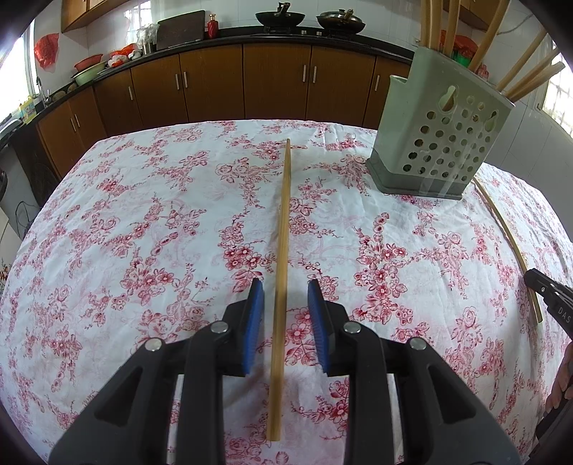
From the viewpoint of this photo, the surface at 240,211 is 16.5cm away.
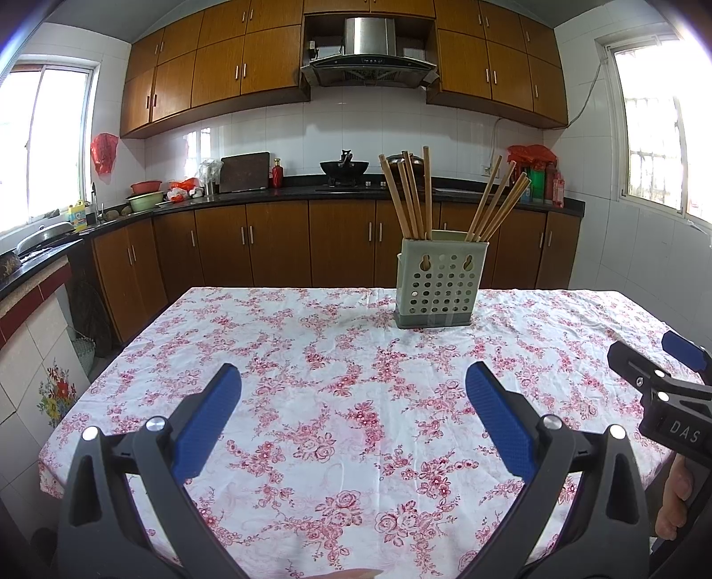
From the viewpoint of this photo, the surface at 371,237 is 149.8cm away.
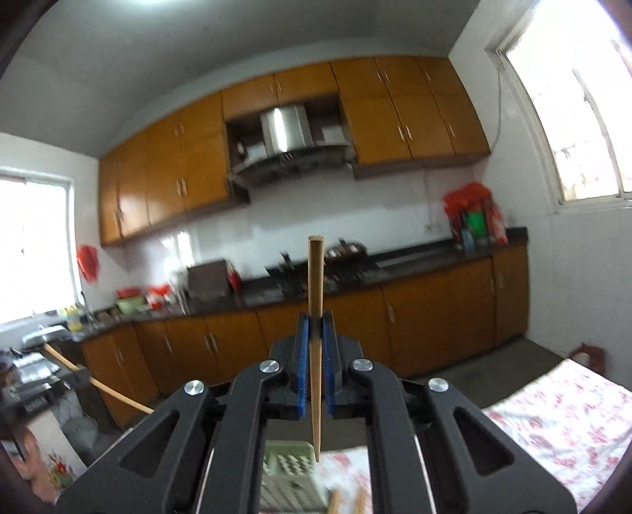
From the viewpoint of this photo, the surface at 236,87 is 149.2cm away.
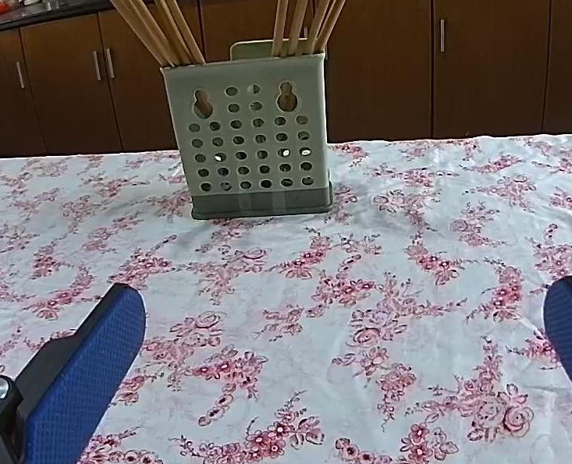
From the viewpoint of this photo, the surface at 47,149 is 172.3cm away.
